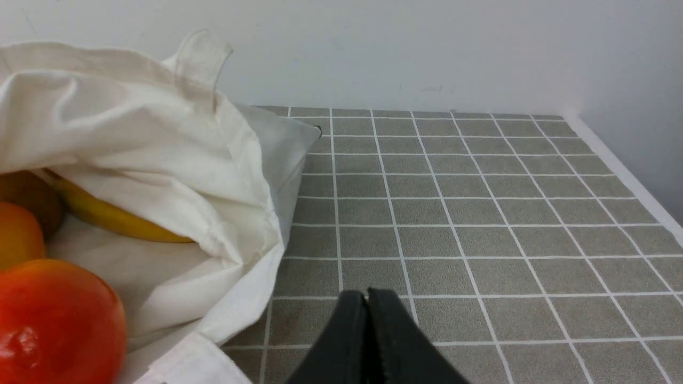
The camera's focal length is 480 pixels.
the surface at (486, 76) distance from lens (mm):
589
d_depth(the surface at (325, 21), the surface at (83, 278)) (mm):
300
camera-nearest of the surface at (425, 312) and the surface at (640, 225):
surface at (425, 312)
